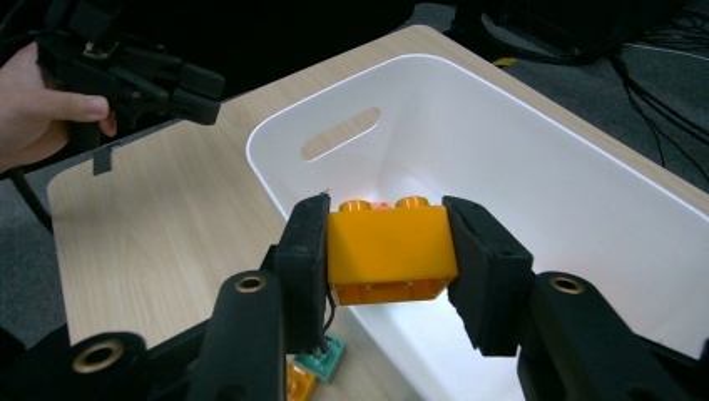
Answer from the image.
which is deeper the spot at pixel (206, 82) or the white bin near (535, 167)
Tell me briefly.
The spot at pixel (206, 82), I'd say.
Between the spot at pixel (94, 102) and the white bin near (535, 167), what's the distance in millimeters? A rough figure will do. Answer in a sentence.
I get 346 mm.
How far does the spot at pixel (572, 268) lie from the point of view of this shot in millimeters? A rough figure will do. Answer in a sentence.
It's about 285 mm away.
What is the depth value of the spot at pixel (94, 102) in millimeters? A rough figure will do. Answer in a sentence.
It's about 285 mm away.
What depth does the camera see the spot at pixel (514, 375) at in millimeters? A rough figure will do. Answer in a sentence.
That's 283 mm.
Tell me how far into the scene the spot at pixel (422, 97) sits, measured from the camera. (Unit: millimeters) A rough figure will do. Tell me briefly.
Looks like 325 mm.
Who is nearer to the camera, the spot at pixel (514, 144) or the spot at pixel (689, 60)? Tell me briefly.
Closer: the spot at pixel (514, 144)
